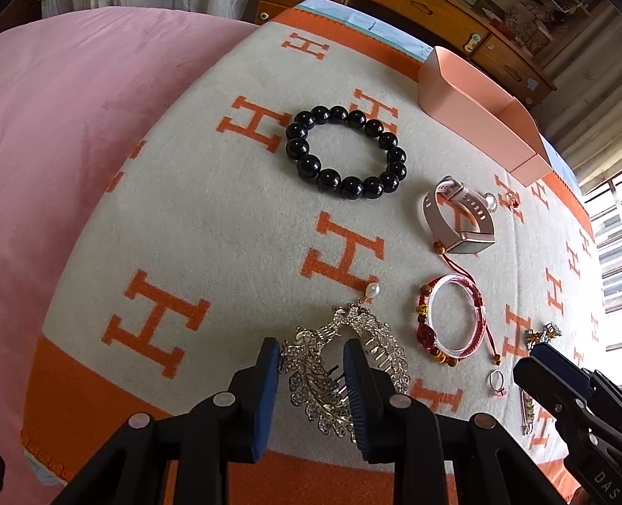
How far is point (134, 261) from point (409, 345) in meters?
0.17

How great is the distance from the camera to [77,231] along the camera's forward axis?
0.24 meters

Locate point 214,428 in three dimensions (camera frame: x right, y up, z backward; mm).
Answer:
(-25, -45, -60)

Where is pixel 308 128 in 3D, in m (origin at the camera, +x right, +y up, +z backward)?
(-0.001, 0.090, -0.191)

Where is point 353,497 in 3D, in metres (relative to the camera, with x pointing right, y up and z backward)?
(0.025, -0.140, -0.116)

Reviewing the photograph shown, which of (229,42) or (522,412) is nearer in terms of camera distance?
(522,412)

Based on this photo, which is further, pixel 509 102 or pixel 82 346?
pixel 509 102

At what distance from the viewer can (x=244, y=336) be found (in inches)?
5.38

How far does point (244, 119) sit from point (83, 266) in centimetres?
14.5

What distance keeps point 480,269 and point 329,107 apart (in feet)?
0.59

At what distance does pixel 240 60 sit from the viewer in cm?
21.2

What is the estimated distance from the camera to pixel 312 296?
154 millimetres

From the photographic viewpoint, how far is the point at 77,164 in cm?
26.2

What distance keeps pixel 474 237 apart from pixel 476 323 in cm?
6.2

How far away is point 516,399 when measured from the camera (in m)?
0.17

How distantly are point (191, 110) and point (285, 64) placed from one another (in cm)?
10.7

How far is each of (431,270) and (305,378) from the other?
0.11 m

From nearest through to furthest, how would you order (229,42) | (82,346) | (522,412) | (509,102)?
(82,346) → (522,412) → (509,102) → (229,42)

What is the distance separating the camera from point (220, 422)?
0.209 feet

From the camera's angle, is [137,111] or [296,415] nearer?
[296,415]

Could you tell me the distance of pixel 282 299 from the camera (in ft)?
0.49

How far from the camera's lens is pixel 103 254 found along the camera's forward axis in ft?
0.42

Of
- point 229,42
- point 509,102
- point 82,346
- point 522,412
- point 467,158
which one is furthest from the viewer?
point 229,42
